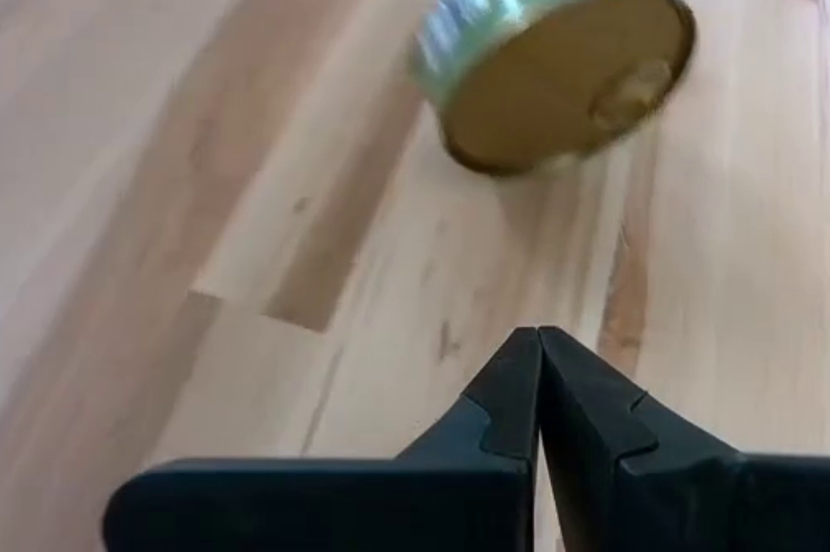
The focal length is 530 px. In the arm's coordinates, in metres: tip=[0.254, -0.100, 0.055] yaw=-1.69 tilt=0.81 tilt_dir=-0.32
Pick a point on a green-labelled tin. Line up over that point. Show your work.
Green-labelled tin: pixel (553, 48)
Where the gripper would land: (482, 410)
Gap right in the picture ≈ 0.011 m
Gap up in the picture ≈ 0.097 m
Picture right, in the arm's axes = (cos(yaw), sin(yaw)) = (cos(-1.69), sin(-1.69)) = (-0.119, -0.993)
Picture up, in the arm's axes = (-sin(yaw), cos(yaw)) = (0.993, -0.119)
Move = gap right × picture right + gap up × picture up = 0.011 × (-0.119, -0.993) + 0.097 × (0.993, -0.119) = (0.095, -0.022) m
Target = tip + move = (0.254, -0.100) + (0.095, -0.022) = (0.349, -0.122) m
Length of the move = √(0.095² + (-0.022)²) = 0.098 m
Lined up already (within 0.02 m)? 0.098 ≥ 0.02, so no
